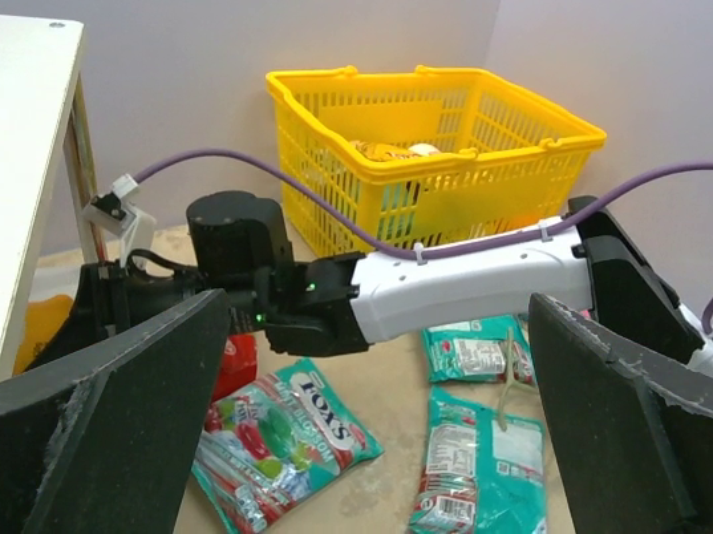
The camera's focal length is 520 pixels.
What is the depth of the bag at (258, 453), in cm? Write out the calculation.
True size ~ 15.9 cm
Endpoints: (204, 488), (340, 401)
Size in pixels = sqrt((340 - 204)**2 + (488 - 401)**2) = 161 px
Depth = focal length * true size / size in pixels = 520 * 15.9 / 161 = 51.4 cm
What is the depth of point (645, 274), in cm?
38.4
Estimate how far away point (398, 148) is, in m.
0.877
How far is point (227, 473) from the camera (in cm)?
46.1
